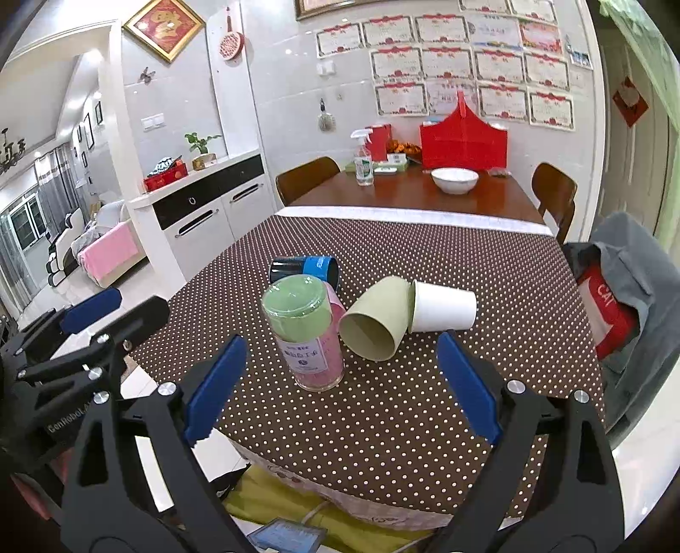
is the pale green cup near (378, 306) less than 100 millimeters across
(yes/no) yes
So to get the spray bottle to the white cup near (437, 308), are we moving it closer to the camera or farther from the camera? closer
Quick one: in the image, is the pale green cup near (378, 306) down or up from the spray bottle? down
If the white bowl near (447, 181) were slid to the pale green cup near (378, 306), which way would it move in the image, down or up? down
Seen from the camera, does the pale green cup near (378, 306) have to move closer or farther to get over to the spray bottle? farther
